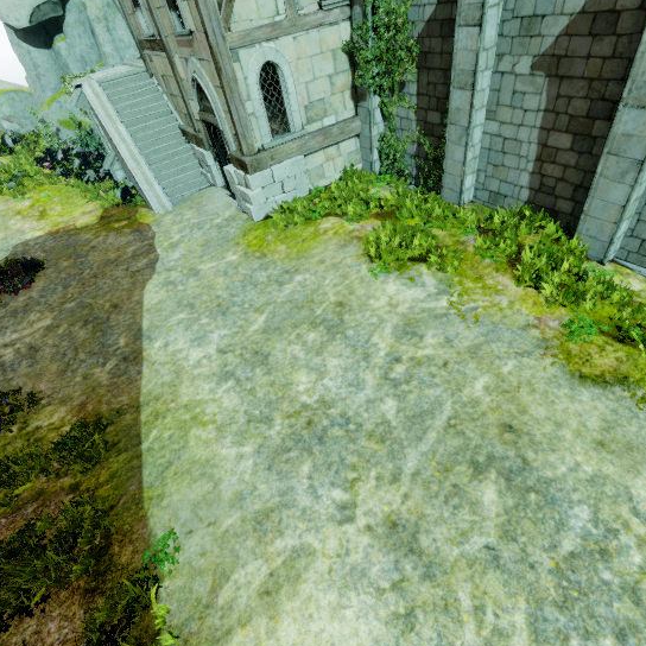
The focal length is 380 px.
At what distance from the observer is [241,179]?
1123cm

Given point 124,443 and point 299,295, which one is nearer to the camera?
point 124,443

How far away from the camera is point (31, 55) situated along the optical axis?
790 inches

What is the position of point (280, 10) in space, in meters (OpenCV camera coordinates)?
(-1.05, -7.86, 9.49)

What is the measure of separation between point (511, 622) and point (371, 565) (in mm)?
1479

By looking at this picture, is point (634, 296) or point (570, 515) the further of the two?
point (634, 296)

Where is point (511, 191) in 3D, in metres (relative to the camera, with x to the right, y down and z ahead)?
(4.58, -3.19, 9.08)

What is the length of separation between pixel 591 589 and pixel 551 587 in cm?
38

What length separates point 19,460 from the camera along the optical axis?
6.72 metres

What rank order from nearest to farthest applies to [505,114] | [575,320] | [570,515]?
1. [570,515]
2. [575,320]
3. [505,114]

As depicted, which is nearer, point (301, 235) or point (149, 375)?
point (149, 375)

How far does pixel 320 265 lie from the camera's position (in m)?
9.54

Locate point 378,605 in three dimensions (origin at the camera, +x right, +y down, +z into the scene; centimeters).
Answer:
(60, 303, 410)

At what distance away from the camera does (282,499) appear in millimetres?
5443

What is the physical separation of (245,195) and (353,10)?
5.75m

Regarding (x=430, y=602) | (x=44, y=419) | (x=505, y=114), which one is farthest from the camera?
(x=505, y=114)

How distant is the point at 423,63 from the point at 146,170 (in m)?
10.2

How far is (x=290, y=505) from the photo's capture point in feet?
17.6

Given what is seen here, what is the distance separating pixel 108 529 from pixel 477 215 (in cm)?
954

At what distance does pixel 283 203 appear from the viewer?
458 inches

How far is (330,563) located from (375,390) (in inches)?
105

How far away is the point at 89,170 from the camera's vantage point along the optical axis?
683 inches

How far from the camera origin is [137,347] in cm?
864
